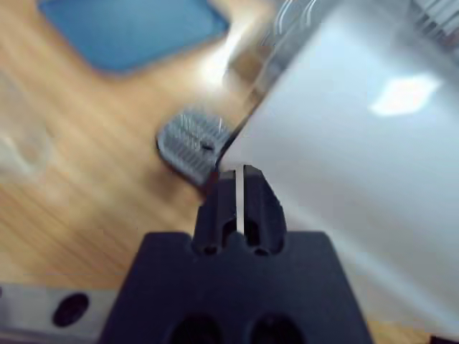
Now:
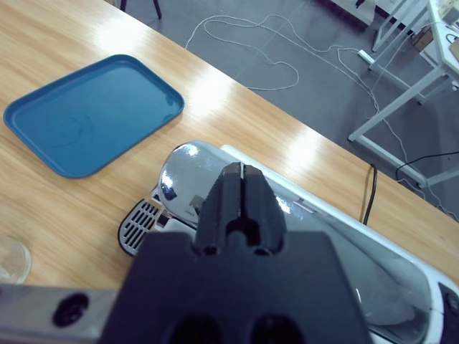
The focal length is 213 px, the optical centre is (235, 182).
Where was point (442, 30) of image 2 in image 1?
out of view
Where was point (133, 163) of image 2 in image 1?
[171, 73]
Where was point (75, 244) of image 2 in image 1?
[105, 145]
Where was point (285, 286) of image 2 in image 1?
on the gripper
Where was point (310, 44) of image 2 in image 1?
hidden
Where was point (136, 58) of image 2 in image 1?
out of view
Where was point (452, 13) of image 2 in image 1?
out of view
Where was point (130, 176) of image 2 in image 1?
[167, 86]
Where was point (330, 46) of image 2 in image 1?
hidden
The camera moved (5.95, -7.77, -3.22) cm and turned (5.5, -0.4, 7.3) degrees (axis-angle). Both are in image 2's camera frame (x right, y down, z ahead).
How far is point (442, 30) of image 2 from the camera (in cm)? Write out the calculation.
In image 1: out of view, so can't triangulate
Estimated depth ≈ 127.8 cm
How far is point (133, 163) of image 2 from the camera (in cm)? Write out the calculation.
In image 1: (171, 73)
Lens distortion: small
Without the rotation = (171, 73) rotated by (-5.5, 0.4, -7.3) degrees = (164, 106)
Shift in y = 106 − 163 = -57 px
Pixels from centre = 106 − 182 = -76 px
Depth = (focal length × move down − pixels from centre × move ahead) / shift = (213 × (-7.77) − (-76) × (-3.22)) / (-57) = (-1655.01 − 244.72) / (-57) = -1899.73 / (-57) = 33.3 cm
